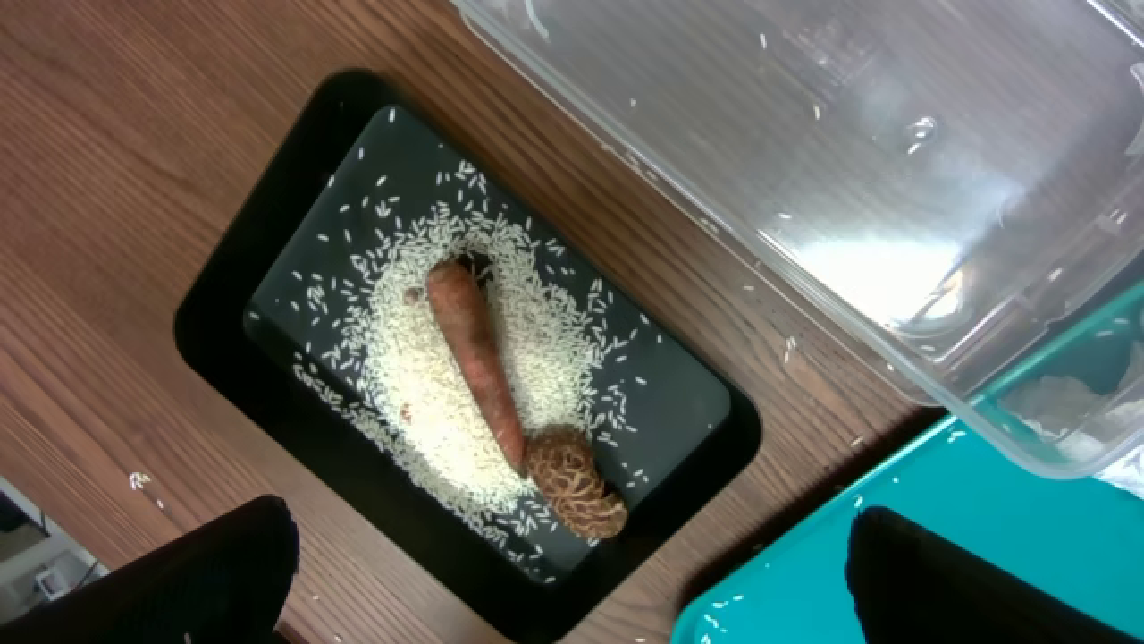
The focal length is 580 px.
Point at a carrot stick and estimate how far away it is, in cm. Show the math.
Location: (458, 306)
Edges: (443, 262), (511, 465)
Apparent size = √((511 - 443)² + (465 - 262)²) = 214 px
True size ≈ 11.6 cm
Depth = focal length · true size / apparent size = 580 · 11.6 / 214 = 31.4 cm
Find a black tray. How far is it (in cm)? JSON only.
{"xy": [243, 337], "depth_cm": 34.6}
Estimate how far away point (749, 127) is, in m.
0.279
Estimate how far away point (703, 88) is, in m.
0.279
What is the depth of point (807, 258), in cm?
28.8
